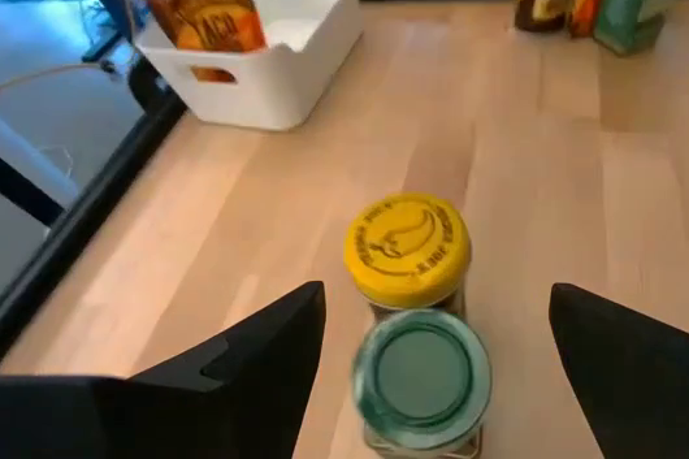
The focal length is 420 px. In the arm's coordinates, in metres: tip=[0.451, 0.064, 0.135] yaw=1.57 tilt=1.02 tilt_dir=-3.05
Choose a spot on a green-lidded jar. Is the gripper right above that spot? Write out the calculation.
Green-lidded jar: pixel (421, 372)
Going straight down, the gripper lands at: (436, 352)
Gap right in the image ≈ -0.005 m
Gap up in the image ≈ -0.006 m
Image right, in the arm's axes = (cos(yaw), sin(yaw)) = (cos(1.57), sin(1.57)) = (0.001, 1.000)
Image up, in the arm's axes = (-sin(yaw), cos(yaw)) = (-1.000, 0.001)
Move = gap right × image right + gap up × image up = -0.005 × (0.001, 1.000) + (-0.006) × (-1.000, 0.001) = (0.006, -0.005) m
Target = tip + move = (0.451, 0.064) + (0.006, -0.005) = (0.457, 0.059) m
Length of the move = √(0.006² + (-0.005)²) = 0.008 m
Lined up (within 0.02 m)? 0.008 < 0.02, so yes
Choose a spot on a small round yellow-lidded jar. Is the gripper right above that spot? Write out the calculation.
Small round yellow-lidded jar: pixel (406, 249)
Going straight down, the gripper lands at: (436, 352)
Gap right in the image ≈ -0.009 m
Gap up in the image ≈ 0.039 m
Image right, in the arm's axes = (cos(yaw), sin(yaw)) = (cos(1.57), sin(1.57)) = (0.001, 1.000)
Image up, in the arm's axes = (-sin(yaw), cos(yaw)) = (-1.000, 0.001)
Move = gap right × image right + gap up × image up = -0.009 × (0.001, 1.000) + 0.039 × (-1.000, 0.001) = (-0.039, -0.009) m
Target = tip + move = (0.451, 0.064) + (-0.039, -0.009) = (0.412, 0.055) m
Length of the move = √((-0.039)² + (-0.009)²) = 0.040 m
Lined up (within 0.02 m)? 0.040 ≥ 0.02, so no
